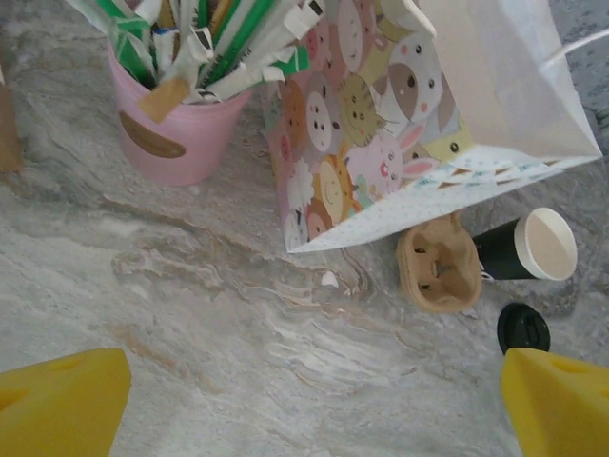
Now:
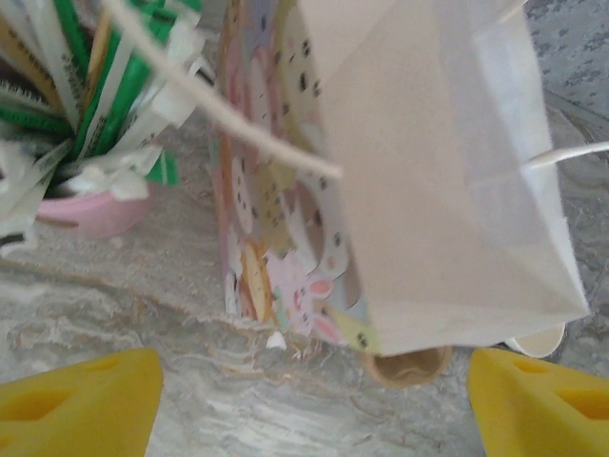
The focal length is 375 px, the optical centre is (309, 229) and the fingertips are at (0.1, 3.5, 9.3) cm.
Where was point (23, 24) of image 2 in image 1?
out of view
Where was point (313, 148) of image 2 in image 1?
[407, 30]
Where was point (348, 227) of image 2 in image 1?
[442, 65]
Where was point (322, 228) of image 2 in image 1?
[416, 85]
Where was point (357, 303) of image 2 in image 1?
[450, 120]
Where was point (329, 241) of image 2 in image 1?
[422, 91]
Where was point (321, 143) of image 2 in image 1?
[415, 22]
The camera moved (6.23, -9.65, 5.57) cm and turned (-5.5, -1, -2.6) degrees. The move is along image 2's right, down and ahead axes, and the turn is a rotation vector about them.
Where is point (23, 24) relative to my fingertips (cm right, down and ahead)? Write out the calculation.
In image 1: out of view, so can't triangulate
Depth by eye: about 18.6 cm
Right of the camera: about -14.4 cm
Down from the camera: about -10.3 cm
From the fingertips = (right, down, depth) - fingertips = (-14.4, -10.3, 18.6) - (0.1, 3.5, 9.3) = (-14.5, -13.8, 9.3) cm
Is that point where the fingertips would close? no
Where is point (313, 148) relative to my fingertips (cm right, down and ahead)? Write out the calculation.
In image 1: (407, 30)
Lens distortion: small
Without the rotation = (407, 30) rotated by (5.5, 1, 2.6) degrees = (430, -15)
Parallax in y = -15 - 148 = -163 px
Pixels from centre = -15 - 229 = -244 px
Depth = (focal length * move down - pixels from centre * move ahead) / parallax = (375 * (-9.65) - (-244) * 5.57) / (-163) = (-3618.75 - (-1359.08)) / (-163) = -2259.67 / (-163) = 13.9 cm
Right of the camera = (x - centre x) * depth / focal length = (313 - 309) * 13.9 / 375 = 0.1 cm
Down from the camera = (y - centre y) * depth / focal length = (148 - 229) * 13.9 / 375 = -3.0 cm
From the fingertips = (right, down, depth) - fingertips = (0.1, -3.0, 13.9) - (0.1, 3.5, 9.3) = (0.0, -6.5, 4.6) cm
Is that point where the fingertips would close? no
